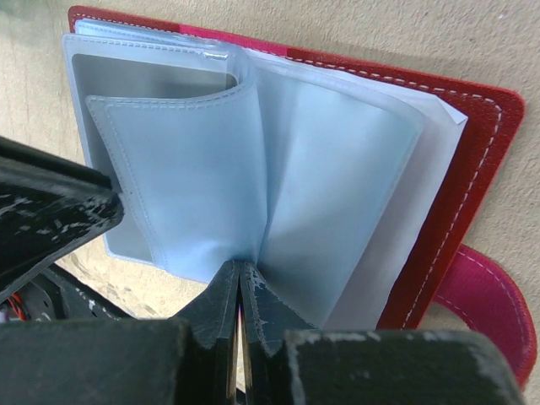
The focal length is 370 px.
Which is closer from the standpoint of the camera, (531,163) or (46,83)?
(531,163)

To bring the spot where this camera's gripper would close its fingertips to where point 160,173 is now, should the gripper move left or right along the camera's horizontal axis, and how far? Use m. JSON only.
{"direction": "left", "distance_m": 0.025}

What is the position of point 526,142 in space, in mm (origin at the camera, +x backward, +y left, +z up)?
(-88, -59, 14)

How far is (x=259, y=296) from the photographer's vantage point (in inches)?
3.89

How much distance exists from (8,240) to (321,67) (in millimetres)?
101

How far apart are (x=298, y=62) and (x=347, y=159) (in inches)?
1.23

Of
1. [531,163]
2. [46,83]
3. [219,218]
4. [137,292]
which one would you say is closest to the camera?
[531,163]

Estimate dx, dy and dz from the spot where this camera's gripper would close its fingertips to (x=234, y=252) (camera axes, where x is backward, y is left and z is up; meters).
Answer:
(0.006, 0.002, 0.009)

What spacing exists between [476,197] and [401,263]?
28mm

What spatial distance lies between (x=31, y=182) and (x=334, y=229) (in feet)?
0.29

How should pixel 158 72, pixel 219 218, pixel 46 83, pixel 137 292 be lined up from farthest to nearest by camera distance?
1. pixel 137 292
2. pixel 46 83
3. pixel 219 218
4. pixel 158 72

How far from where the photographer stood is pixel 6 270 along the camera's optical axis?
0.10 metres

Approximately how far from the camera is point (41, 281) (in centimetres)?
27.3

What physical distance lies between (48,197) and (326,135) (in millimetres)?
82

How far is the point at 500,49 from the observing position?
0.275 ft

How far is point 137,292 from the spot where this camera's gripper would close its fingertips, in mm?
99

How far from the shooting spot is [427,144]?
3.73 inches

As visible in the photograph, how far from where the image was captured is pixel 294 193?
0.12 m

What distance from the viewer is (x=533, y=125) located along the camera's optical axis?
8.6 cm

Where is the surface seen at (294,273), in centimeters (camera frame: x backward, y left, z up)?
(-13.3, -0.9, -2.6)

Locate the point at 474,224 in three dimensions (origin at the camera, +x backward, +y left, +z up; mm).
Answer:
(-101, -54, -6)

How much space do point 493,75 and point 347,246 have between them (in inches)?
2.34

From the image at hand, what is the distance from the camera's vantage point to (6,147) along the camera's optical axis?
10.0 cm

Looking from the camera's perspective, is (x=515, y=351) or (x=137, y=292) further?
(x=137, y=292)

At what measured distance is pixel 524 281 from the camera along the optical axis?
0.10 m

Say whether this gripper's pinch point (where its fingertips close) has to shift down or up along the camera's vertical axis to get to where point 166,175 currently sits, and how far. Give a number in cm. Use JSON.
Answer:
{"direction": "up", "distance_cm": 3.8}

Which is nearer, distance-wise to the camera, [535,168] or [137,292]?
[535,168]
